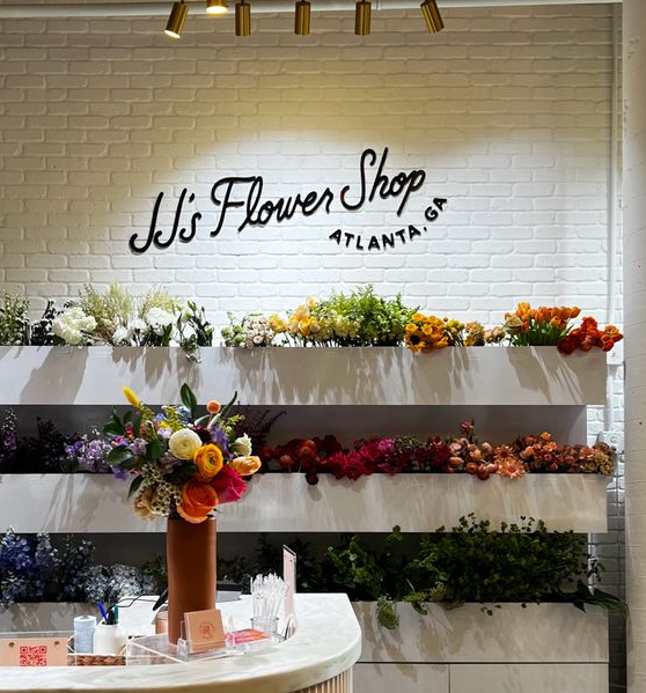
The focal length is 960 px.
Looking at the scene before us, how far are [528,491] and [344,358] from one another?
1177mm

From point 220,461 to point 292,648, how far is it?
1.94 ft

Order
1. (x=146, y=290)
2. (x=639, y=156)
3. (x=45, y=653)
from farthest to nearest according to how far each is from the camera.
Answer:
(x=146, y=290) → (x=639, y=156) → (x=45, y=653)

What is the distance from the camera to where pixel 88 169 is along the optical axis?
585cm

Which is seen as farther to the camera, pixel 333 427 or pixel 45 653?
pixel 333 427

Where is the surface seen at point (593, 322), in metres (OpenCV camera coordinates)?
(1.40, -0.13, 4.99)

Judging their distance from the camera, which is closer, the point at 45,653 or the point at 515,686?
the point at 45,653

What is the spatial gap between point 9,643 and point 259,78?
13.2ft

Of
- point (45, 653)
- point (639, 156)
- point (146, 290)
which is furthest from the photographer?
point (146, 290)

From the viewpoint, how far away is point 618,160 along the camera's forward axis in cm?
579

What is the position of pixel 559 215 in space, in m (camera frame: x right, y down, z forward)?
(1.43, -0.79, 5.83)

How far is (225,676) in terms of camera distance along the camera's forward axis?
2.54 metres

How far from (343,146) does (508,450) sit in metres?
2.11

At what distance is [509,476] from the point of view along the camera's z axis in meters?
4.93

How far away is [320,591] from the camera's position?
5.07 meters

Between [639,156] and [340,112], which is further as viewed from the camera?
[340,112]

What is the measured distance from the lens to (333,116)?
19.2 feet

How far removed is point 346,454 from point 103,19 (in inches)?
121

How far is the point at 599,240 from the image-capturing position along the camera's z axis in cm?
582

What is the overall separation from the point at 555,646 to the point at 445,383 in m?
1.46

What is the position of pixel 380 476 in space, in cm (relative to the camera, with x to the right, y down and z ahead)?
(30, 68, 499)

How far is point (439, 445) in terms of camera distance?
5.02 m

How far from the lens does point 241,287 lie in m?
5.82
